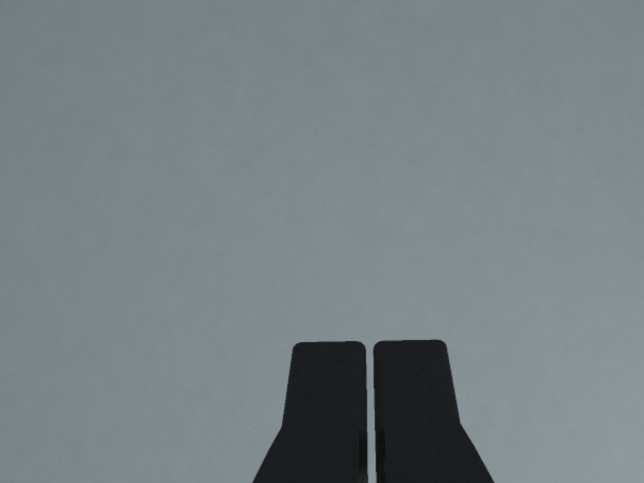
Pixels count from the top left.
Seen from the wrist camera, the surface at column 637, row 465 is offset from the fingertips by 5.5 centimeters to the right.
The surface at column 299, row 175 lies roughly 4.7 centimeters from the fingertips.
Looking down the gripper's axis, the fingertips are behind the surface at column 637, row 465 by 4.3 centimeters.
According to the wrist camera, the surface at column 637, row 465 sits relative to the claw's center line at 5.3 centimeters down.
